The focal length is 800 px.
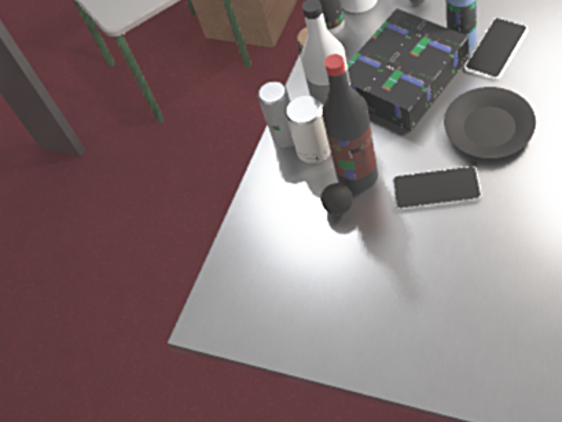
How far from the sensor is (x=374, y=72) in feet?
4.880

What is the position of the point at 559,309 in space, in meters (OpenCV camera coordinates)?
(0.438, 0.156, 1.228)

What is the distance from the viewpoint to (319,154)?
145.2 cm

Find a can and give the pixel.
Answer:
(308, 129)

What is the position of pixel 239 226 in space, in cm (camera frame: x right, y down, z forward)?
(-7.1, 2.6, 143.4)

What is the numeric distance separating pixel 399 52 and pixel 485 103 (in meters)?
0.192

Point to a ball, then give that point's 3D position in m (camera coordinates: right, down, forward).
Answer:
(335, 200), at (0.095, -0.019, 1.361)

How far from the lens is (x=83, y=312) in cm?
252.7

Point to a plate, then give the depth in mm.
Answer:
[489, 123], 1442 mm

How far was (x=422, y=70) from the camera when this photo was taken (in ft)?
4.811

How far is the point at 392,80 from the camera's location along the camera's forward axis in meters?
1.468

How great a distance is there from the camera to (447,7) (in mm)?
1491

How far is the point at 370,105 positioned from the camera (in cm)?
149.3

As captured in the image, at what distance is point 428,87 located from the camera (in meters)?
1.443
